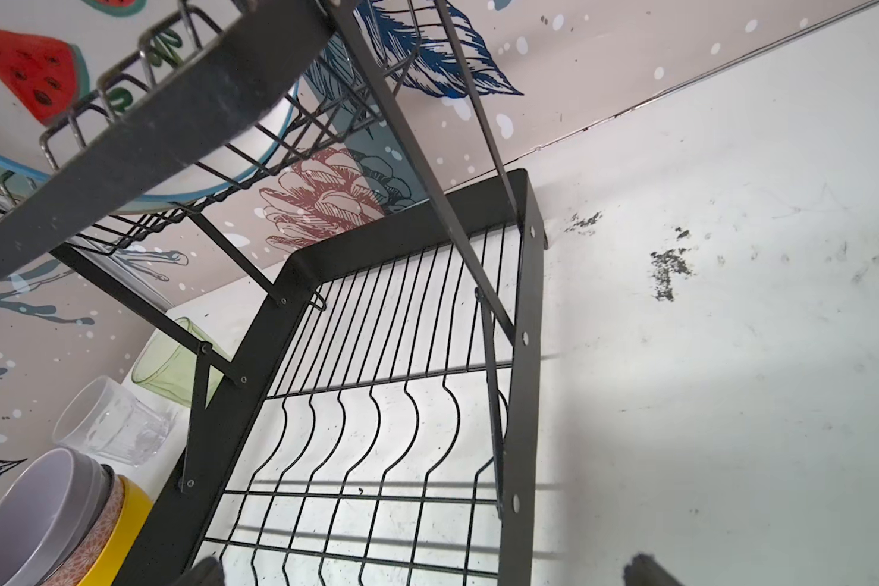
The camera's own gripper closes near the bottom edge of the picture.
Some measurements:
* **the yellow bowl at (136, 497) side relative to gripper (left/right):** left
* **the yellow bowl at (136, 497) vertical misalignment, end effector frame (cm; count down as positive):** 20
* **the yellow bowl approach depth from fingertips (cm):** 22
